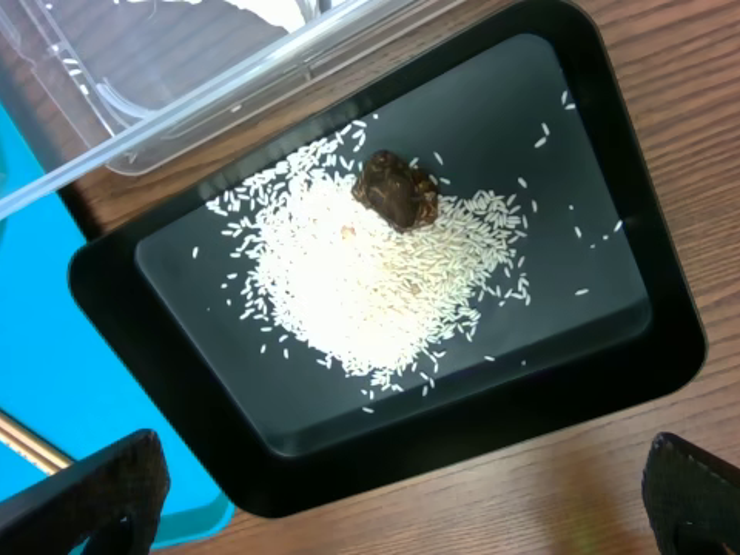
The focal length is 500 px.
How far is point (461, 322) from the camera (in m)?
0.28
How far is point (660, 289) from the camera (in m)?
0.25
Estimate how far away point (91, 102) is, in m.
0.25
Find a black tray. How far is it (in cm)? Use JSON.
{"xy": [597, 352], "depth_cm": 27.6}
